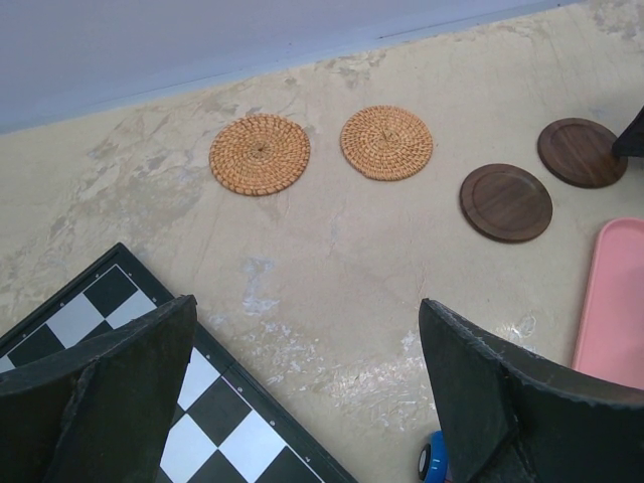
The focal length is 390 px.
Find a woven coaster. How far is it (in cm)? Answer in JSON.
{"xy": [260, 153], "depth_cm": 41.7}
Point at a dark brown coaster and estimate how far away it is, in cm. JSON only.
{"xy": [506, 203], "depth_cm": 38.4}
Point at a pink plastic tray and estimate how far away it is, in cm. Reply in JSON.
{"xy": [609, 352], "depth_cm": 32.4}
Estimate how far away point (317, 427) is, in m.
0.306
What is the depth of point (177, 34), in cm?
44.5
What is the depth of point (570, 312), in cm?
34.2
